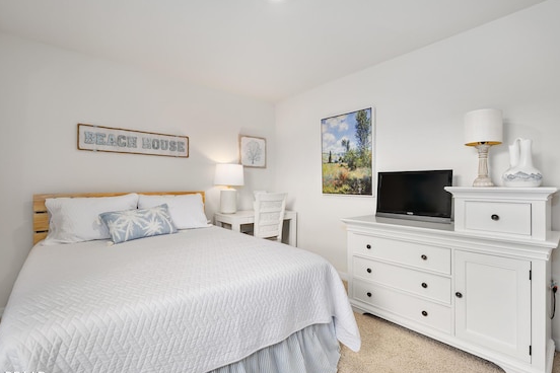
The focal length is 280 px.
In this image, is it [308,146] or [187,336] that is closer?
[187,336]

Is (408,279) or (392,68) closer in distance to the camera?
(408,279)

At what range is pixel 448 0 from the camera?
1862 millimetres

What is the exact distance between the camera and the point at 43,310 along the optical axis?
1.10 m

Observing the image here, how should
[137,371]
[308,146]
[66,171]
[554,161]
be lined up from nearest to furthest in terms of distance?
[137,371], [554,161], [66,171], [308,146]

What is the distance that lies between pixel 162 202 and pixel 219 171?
0.88 metres

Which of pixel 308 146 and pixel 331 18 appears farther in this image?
pixel 308 146

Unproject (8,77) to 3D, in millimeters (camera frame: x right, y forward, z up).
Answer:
(-2297, 2457, 929)

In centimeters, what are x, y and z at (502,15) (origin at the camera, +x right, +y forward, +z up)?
(165, 203, 127)

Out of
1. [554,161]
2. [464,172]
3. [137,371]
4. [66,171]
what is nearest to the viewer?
[137,371]

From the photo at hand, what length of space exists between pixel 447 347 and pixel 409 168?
4.80ft

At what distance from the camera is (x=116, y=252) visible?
191 cm

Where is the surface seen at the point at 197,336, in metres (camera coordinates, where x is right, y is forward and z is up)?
(-0.35, 1.24, -0.64)

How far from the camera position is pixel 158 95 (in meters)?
3.23

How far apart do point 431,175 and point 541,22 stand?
126 cm

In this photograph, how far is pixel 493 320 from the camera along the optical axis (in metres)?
1.70

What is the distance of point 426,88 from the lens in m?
2.52

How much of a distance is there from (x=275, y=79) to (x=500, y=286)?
2.85 m

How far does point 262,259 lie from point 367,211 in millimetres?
1692

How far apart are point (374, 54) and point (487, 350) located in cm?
249

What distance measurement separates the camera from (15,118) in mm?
2481

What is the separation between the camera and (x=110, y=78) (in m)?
2.91

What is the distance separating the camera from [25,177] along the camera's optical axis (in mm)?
2525
